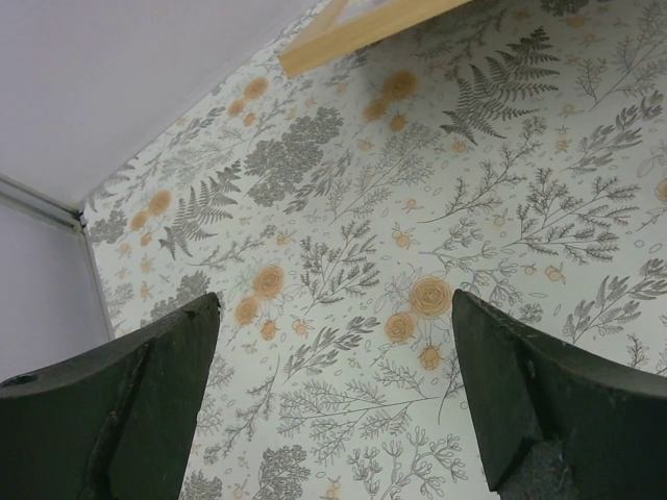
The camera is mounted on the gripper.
depth at the spot at (214,139): 58.4 cm.
Euclidean the spot at (171,327)–the spot at (159,230): 49.7 cm.
measured depth of the spot at (587,121): 38.4 cm.
distance camera to the spot at (576,111): 39.1 cm.
the spot at (587,121) ↔ the spot at (551,50) distance: 9.8 cm.
nearer item, the spot at (81,154) vs the spot at (171,327): The spot at (171,327).
the spot at (159,230) distance from viewpoint: 55.9 cm.
